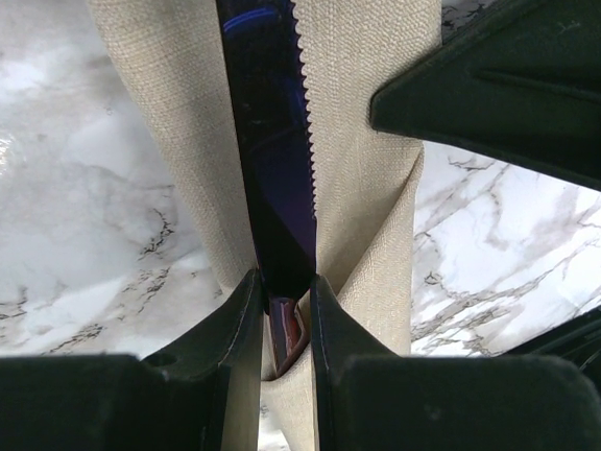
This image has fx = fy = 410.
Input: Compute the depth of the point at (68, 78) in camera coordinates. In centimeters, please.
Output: 11.3cm.
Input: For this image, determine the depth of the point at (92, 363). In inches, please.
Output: 1.3in.
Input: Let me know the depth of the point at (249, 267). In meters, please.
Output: 0.154m.
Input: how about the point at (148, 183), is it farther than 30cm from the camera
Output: Nope.
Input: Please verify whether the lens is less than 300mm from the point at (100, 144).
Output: Yep.
